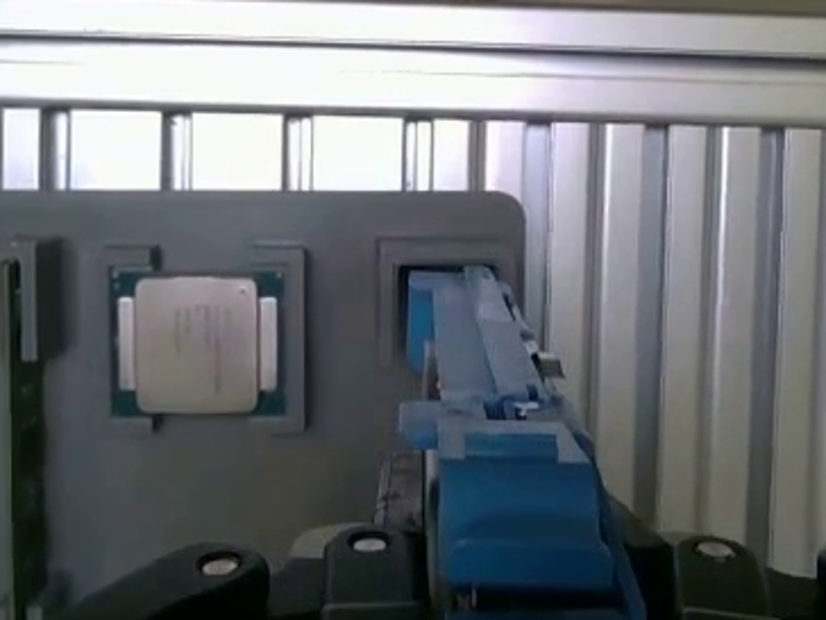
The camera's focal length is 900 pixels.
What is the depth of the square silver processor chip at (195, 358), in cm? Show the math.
Physical size ≈ 4.0 cm
Endpoints: (195, 278), (195, 412)
Size in the image = 412 - 278 = 134 px
Depth = focal length · physical size / size in the image = 900 · 4.0 / 134 = 26.9 cm
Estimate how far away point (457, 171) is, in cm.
30.7
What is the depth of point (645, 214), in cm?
31.0
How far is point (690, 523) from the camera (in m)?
0.304
